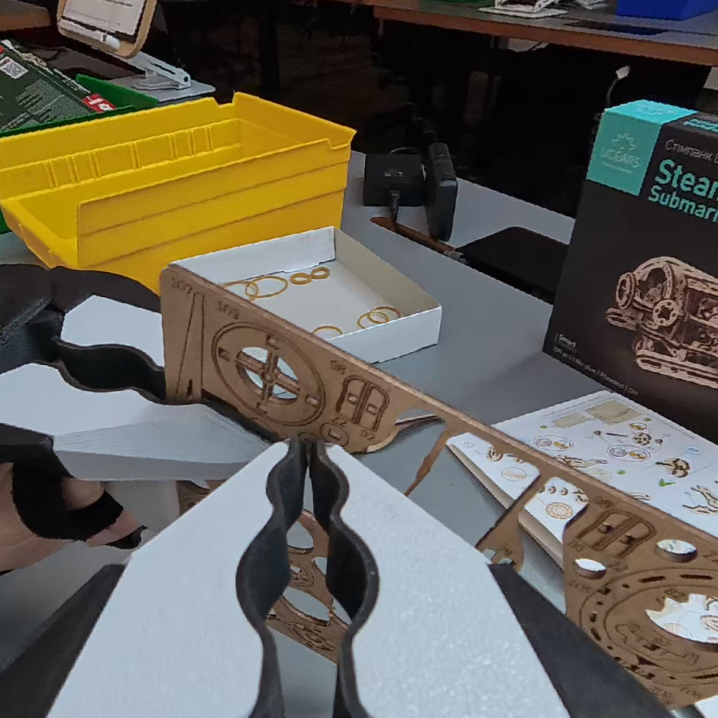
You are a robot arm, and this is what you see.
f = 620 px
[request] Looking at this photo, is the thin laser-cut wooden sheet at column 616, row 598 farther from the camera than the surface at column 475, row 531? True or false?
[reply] False
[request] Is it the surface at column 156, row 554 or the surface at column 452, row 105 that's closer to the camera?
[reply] surface at column 156, row 554
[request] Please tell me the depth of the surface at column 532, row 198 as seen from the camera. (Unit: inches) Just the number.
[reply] 100.6
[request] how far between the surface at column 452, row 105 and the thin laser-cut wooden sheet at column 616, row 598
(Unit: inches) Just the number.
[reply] 100.6
